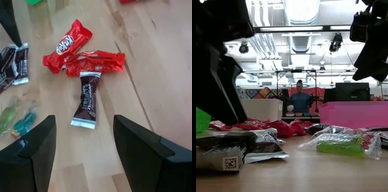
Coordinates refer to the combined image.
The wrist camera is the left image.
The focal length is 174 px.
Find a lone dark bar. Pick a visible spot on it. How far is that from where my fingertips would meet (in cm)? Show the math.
Where the fingertips would meet: at (89, 124), depth ≈ 10.9 cm
Lone dark bar: at (87, 98), depth ≈ 22.2 cm
Forward = object depth - fingertip depth = 22.2 - 10.9 = 11.3 cm
Right of the fingertips ≈ 0.9 cm
Down from the fingertips ≈ -1.3 cm
Distance = √(forward² + right² + down²) = √(11.3² + 0.9² + (-1.3)²) = 11.4 cm
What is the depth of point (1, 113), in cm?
28.5
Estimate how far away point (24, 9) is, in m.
0.360
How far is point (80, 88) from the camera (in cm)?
24.5
